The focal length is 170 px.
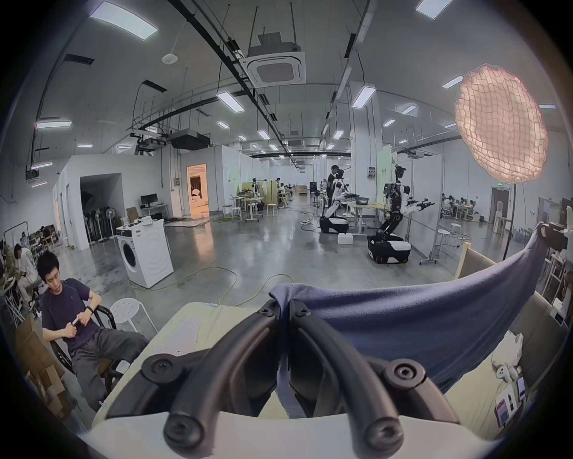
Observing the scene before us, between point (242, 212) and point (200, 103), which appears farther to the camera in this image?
point (242, 212)

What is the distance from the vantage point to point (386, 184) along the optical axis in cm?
232.7

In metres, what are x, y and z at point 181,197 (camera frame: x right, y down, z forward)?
(-4.474, -1.364, 6.214)

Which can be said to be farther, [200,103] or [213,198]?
[213,198]

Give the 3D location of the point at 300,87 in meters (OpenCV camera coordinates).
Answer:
(0.450, -4.907, 4.441)

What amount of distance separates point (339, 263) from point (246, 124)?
651.1 cm

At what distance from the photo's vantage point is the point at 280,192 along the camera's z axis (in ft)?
21.82

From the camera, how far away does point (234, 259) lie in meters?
2.76

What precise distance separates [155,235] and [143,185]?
4.96m

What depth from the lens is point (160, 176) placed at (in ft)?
18.00

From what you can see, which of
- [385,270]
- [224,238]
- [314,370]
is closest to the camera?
[314,370]

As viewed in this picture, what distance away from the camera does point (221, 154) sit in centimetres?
591.5

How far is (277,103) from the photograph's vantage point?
17.351ft

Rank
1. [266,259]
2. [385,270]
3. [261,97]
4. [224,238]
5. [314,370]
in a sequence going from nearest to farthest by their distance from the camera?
[314,370], [385,270], [266,259], [224,238], [261,97]

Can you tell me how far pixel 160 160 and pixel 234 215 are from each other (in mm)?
4060

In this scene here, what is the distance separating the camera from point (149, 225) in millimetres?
1719

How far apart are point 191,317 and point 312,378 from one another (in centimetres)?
102.6

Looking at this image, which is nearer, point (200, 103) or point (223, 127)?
point (200, 103)

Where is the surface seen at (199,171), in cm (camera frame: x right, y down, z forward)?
(-362.1, -243.5, 611.4)

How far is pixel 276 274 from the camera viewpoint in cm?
226.5

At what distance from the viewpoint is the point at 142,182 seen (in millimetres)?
4671

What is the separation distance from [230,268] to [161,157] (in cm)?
619.9

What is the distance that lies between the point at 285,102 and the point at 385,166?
4.51 meters
